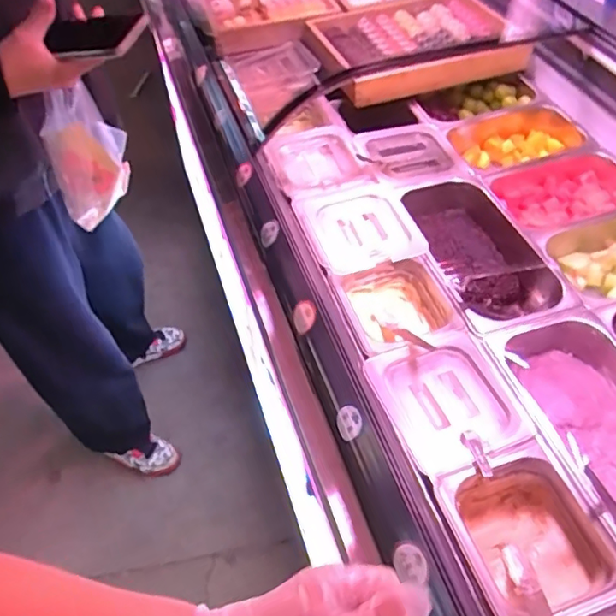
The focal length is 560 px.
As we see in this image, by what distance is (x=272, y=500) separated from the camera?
4.561ft

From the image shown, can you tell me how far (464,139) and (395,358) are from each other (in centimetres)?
63.6

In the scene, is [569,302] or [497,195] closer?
[569,302]

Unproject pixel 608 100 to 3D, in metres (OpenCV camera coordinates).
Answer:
(0.613, -0.423, 1.130)

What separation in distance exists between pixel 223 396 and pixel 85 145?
102.9 centimetres

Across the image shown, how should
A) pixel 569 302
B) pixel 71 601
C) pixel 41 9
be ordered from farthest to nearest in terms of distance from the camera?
pixel 569 302 → pixel 41 9 → pixel 71 601

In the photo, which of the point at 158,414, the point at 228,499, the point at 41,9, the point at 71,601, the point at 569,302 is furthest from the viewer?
the point at 158,414

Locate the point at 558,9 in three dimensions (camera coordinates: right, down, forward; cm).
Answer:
(60.0, -71.5, 133.0)

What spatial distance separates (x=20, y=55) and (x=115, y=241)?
67.2cm

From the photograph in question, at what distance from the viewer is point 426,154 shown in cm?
107.3

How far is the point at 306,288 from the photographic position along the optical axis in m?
0.877

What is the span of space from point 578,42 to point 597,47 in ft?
0.119

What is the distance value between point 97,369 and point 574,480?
95.9 centimetres

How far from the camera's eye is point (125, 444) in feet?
4.934

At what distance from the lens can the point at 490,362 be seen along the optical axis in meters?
0.740

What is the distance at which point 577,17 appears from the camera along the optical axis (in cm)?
122.9

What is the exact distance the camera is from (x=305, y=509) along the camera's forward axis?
83.6cm

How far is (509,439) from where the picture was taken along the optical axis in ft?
2.191

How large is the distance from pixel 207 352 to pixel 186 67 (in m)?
0.942

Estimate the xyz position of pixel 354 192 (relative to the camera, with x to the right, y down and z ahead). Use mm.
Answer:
(83, -205, 984)

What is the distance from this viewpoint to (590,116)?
1.175 metres

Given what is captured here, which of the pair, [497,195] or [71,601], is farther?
[497,195]

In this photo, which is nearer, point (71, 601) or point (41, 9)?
point (71, 601)
